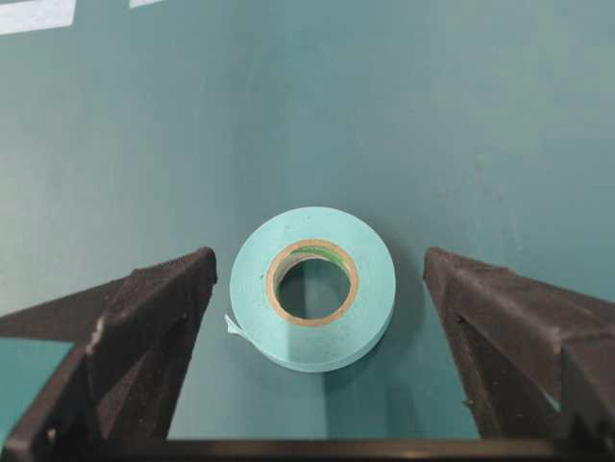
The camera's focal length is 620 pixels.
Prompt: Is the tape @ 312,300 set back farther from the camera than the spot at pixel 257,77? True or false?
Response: False

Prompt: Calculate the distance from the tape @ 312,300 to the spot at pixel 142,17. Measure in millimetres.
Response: About 150 millimetres, straight-line.

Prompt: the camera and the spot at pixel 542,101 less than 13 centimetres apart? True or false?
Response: False

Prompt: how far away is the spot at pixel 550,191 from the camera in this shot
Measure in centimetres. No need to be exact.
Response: About 22 centimetres.

